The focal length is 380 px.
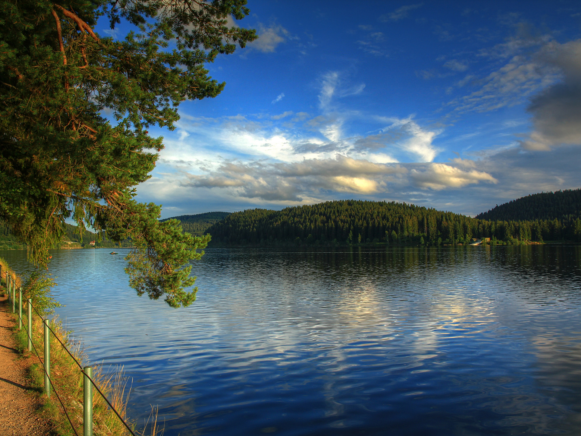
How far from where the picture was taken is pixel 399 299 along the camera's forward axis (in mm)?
30583

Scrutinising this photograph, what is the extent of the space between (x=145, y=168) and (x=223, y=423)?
862 centimetres

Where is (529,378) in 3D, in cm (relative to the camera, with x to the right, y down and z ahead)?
(837, 561, 1321)

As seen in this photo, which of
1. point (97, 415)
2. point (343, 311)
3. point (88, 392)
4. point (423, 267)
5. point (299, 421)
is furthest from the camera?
point (423, 267)

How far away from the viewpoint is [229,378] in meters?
13.6

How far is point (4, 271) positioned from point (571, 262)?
266 ft

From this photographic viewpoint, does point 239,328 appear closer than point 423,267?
Yes

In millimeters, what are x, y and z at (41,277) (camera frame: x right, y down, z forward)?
(-13918, 3357, 21696)

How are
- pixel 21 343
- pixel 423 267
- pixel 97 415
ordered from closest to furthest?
1. pixel 97 415
2. pixel 21 343
3. pixel 423 267

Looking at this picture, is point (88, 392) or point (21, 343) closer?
point (88, 392)

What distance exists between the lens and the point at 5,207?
1294 cm

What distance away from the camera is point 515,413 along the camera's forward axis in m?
10.6

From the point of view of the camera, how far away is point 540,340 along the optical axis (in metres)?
17.8

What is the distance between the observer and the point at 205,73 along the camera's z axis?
1437cm

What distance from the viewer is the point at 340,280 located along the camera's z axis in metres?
45.3

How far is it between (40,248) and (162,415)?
31.5 ft

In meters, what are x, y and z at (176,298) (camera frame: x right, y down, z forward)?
(-4.13, 2.94, 13.97)

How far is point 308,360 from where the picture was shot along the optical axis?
15440 mm

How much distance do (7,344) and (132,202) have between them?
20.5 ft

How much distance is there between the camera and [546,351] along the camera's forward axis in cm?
1606

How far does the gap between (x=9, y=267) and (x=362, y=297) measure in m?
58.3

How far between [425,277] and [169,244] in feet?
131

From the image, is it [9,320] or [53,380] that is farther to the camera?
[9,320]
